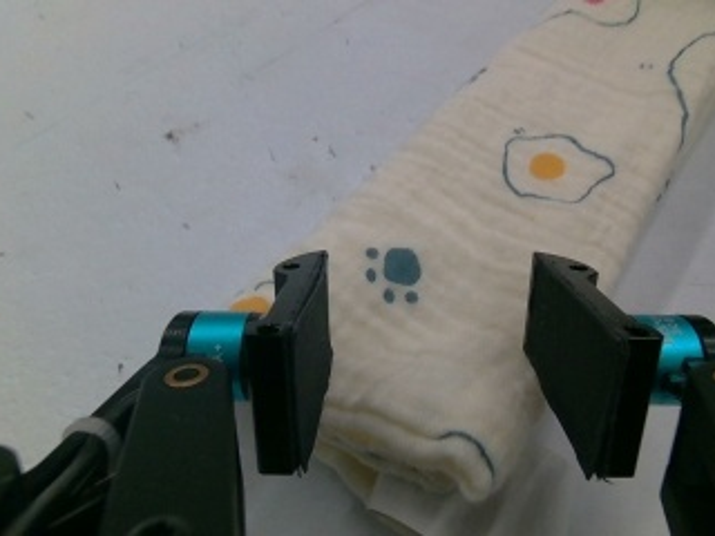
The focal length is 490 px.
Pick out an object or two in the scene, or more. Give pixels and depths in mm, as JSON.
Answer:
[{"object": "folded cloth", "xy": [490, 213], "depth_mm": 131}]

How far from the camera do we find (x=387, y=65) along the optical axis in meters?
0.204

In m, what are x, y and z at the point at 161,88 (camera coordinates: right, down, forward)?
(-0.078, -0.072, 0.197)

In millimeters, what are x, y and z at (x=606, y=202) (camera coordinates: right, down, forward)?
(71, -19, 135)

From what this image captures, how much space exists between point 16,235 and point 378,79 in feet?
0.463

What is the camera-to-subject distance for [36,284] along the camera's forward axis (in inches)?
5.66

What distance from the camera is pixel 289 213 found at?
6.23 inches

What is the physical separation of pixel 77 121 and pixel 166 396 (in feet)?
0.532

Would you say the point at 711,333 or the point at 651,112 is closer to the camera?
the point at 711,333

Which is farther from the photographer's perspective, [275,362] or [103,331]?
[103,331]

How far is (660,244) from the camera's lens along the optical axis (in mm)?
148

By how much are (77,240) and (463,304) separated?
0.396 feet

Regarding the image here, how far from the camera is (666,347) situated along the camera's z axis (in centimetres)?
7.3

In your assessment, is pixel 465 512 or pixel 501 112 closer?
pixel 465 512

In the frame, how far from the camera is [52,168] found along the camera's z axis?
17.1 cm

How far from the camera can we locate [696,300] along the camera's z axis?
13.6 centimetres

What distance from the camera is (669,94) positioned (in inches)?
6.48

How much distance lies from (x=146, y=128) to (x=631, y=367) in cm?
17.8
